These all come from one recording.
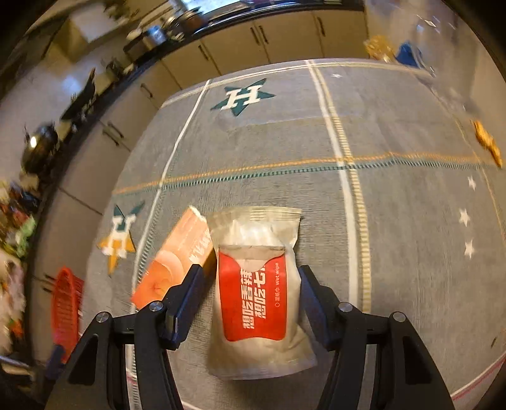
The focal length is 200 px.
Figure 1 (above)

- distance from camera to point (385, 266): 114 mm
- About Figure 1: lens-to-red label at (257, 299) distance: 102 mm
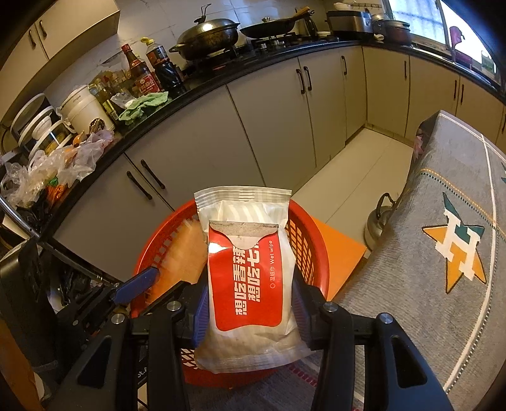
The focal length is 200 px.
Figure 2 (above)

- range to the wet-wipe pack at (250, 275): 101 mm
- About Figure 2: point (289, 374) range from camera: 103 mm
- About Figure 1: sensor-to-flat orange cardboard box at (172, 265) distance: 144 mm
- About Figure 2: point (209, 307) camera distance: 92 mm
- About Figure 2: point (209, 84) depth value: 501 mm
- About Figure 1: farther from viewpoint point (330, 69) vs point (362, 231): Point (330, 69)
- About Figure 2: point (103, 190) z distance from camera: 471 mm
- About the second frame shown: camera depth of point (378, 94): 972 mm
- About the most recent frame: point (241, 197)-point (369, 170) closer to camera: Point (241, 197)
